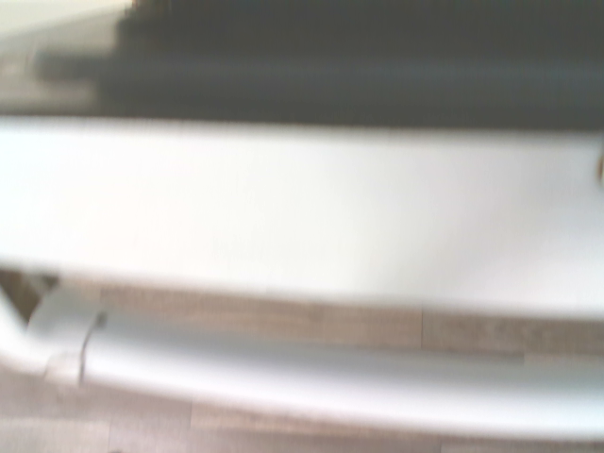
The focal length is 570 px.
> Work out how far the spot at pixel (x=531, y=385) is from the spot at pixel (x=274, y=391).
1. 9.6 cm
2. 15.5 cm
1
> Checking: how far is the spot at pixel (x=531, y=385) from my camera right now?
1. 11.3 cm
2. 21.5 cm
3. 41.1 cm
2
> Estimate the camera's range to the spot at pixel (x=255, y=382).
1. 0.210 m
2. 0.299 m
1
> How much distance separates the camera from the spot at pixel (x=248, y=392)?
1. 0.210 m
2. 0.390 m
1
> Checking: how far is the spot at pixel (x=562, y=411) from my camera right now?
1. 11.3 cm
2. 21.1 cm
2
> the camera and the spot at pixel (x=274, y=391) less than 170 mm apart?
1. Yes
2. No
2
